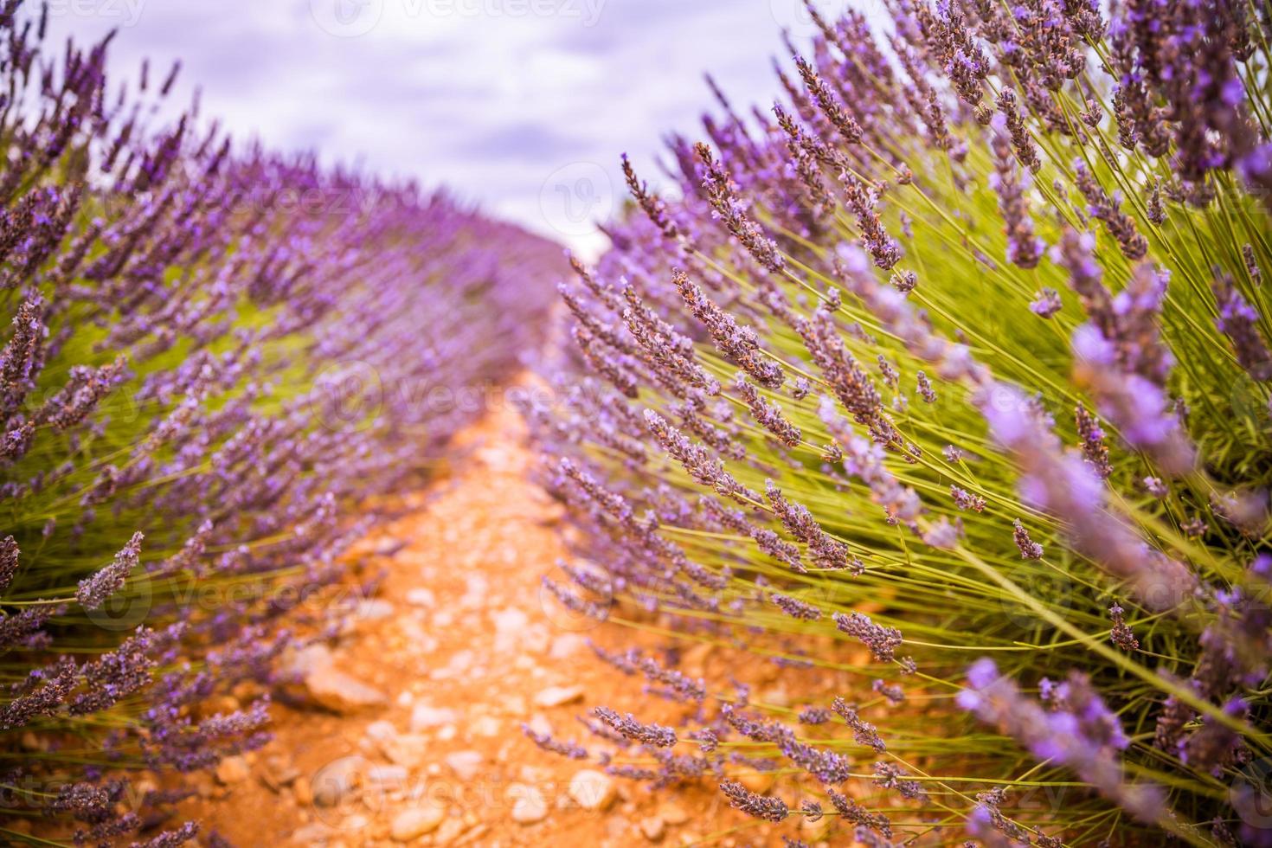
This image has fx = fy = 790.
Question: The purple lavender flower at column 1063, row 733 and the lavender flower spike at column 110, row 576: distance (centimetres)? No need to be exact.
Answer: 40 cm.

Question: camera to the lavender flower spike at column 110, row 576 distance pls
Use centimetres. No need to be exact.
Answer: 38 cm.

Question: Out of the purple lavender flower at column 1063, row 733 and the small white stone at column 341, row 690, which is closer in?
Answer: The purple lavender flower.

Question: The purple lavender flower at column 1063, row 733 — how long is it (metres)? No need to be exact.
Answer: 0.07 m.

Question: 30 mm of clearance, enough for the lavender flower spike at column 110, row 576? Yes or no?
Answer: Yes.

